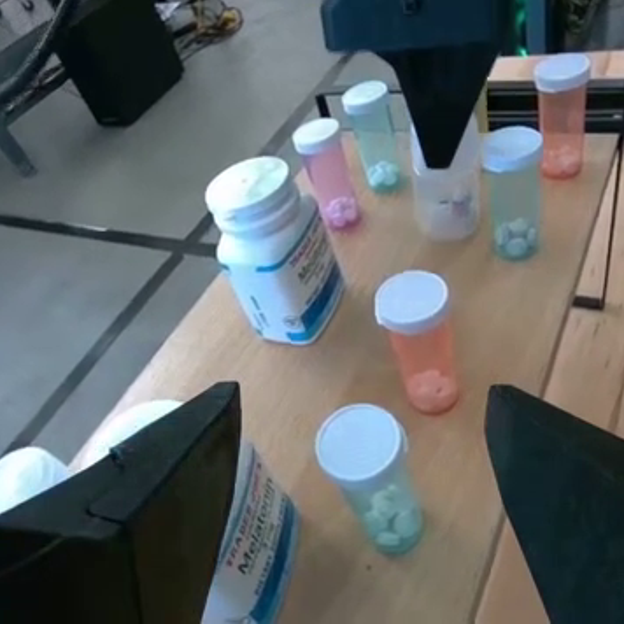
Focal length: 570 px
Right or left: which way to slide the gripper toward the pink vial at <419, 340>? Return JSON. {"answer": "right"}
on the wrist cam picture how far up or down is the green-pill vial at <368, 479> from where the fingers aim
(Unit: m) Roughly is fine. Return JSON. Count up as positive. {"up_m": -0.05}
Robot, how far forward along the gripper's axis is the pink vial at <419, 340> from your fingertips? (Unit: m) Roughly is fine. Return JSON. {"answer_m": 0.09}
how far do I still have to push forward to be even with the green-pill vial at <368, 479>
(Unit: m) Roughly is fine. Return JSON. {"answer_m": 0.04}
